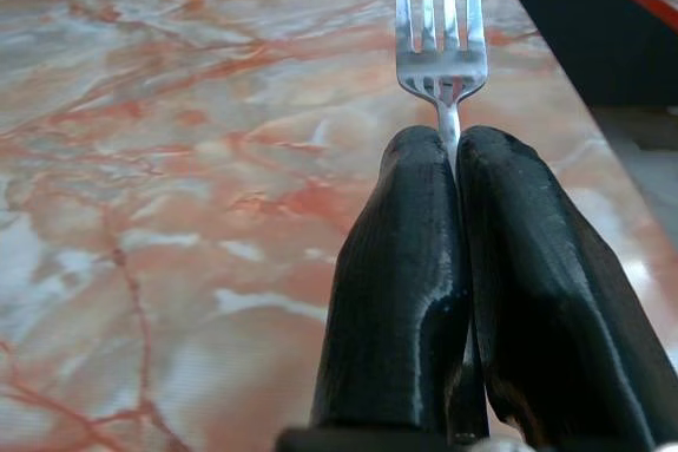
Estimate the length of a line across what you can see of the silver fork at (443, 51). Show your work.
True size: about 2.4 cm
Edges: (396, 51), (485, 51)
Size in pixels = 485 - 396 = 89 px
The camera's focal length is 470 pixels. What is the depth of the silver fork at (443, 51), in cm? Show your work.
Distance from the camera = focal length * true size / size in pixels = 470 * 2.4 / 89 = 12.7 cm
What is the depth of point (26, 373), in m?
0.169
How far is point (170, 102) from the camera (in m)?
0.364
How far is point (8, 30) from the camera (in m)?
0.525
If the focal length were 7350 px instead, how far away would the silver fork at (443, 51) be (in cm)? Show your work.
Distance from the camera = focal length * true size / size in pixels = 7350 * 2.4 / 89 = 198.2 cm
